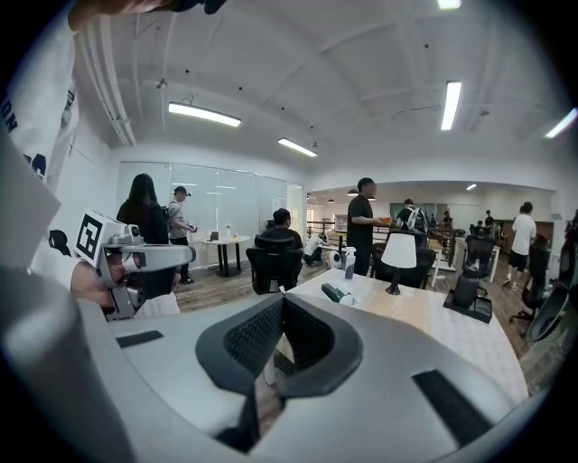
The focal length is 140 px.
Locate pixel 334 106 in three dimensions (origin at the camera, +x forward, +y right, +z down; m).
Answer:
(2.403, 1.079, -2.767)

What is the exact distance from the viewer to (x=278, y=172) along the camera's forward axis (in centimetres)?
405.0

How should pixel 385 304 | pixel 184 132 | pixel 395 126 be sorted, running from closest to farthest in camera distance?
pixel 385 304 → pixel 184 132 → pixel 395 126

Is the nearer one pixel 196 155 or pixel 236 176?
pixel 196 155

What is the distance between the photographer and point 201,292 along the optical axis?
1.88m

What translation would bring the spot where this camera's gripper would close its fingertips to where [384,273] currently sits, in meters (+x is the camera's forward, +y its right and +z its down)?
(0.894, 0.844, 0.341)

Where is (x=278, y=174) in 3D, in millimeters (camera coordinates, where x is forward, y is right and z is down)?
(4059, -265, -1637)

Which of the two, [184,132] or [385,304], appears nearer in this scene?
[385,304]

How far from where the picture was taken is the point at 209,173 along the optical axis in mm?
2754

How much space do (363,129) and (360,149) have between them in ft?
1.89

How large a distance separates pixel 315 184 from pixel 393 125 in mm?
3037

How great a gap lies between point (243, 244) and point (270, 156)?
264.9 centimetres

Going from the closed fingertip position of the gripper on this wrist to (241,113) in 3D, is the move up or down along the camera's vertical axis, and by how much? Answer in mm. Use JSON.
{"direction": "up", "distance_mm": 2608}

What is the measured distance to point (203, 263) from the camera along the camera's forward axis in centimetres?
283.7

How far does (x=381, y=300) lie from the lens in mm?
624

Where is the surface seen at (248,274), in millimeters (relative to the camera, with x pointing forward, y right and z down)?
(2698, -797, 967)

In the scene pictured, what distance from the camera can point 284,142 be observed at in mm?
2631

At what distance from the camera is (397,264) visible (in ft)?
2.02

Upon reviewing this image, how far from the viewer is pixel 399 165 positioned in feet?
8.80

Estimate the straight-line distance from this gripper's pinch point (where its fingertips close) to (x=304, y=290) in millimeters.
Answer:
772

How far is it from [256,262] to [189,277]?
188.1 centimetres

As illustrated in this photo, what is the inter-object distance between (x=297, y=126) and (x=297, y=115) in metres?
0.29

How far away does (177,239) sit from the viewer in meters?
2.04

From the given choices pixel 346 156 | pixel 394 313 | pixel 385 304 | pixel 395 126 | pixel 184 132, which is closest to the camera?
pixel 394 313

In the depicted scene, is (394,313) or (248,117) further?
(248,117)

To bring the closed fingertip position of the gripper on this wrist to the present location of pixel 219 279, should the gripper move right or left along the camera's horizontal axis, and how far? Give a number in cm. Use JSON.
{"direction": "left", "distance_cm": 128.6}

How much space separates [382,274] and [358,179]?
10.952ft
